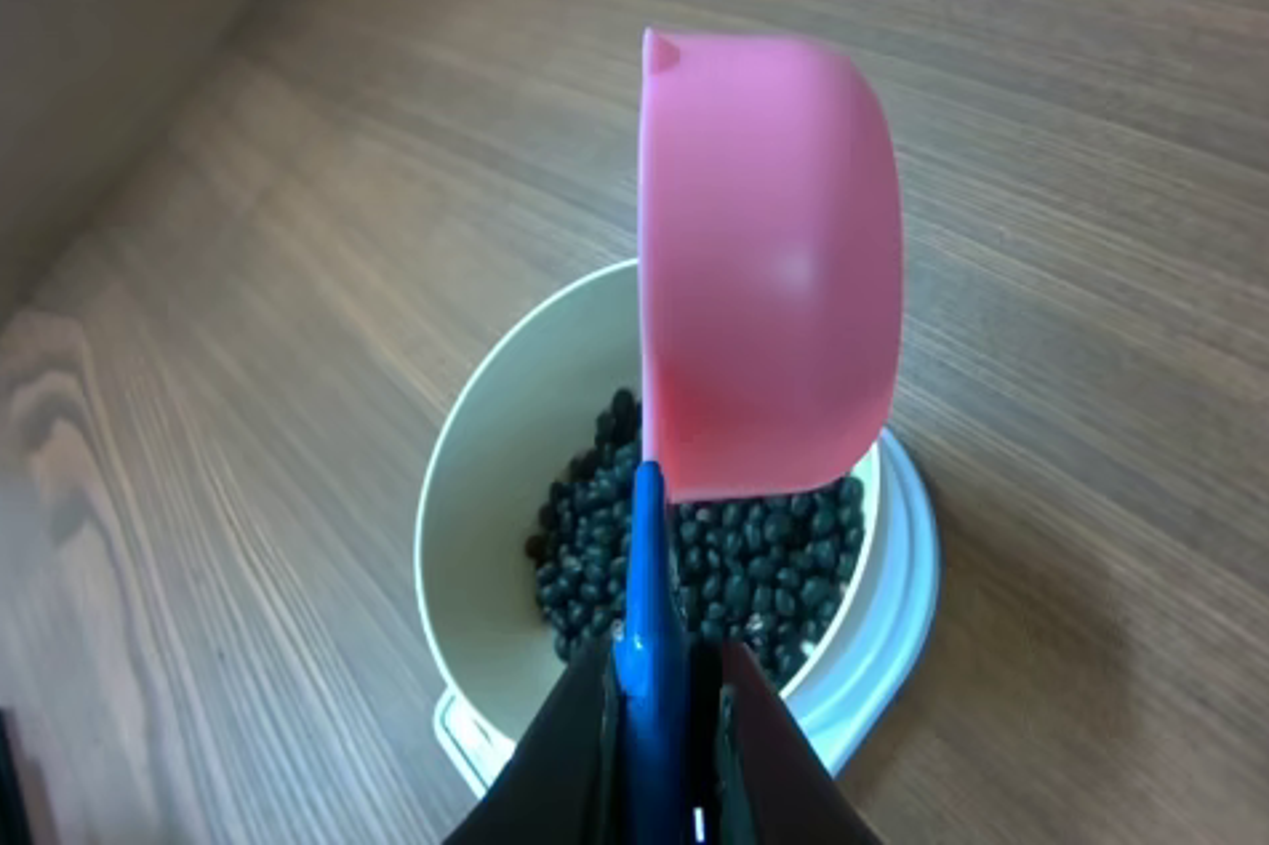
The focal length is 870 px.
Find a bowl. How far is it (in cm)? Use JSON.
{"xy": [547, 379], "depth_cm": 33.8}
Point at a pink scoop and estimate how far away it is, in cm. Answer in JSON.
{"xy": [771, 289], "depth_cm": 10.5}
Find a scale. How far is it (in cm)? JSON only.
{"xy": [843, 697], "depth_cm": 28.5}
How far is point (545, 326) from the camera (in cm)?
32.5
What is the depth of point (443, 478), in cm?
31.8
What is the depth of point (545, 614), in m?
0.324
